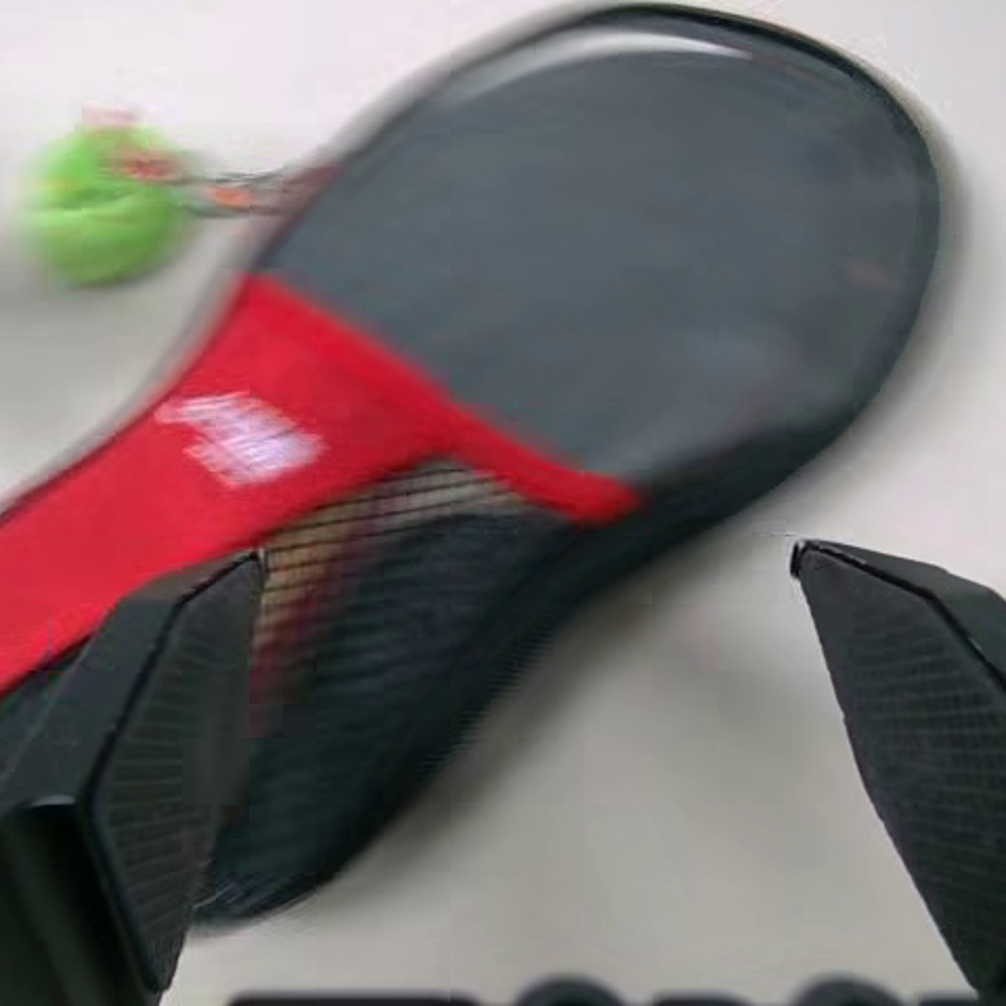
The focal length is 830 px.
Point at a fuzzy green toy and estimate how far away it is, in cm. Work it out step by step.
Pixel: (103, 221)
Endpoints: (24, 226), (165, 184)
Size in pixels = sqrt((165 - 24)^2 + (226 - 184)^2) = 147 px
Physical size: about 4.7 cm
Depth = focal length * physical size / size in pixels = 830 * 4.7 / 147 = 26.5 cm
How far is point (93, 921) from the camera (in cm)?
6.3
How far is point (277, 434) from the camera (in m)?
0.188
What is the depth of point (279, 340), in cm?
20.5
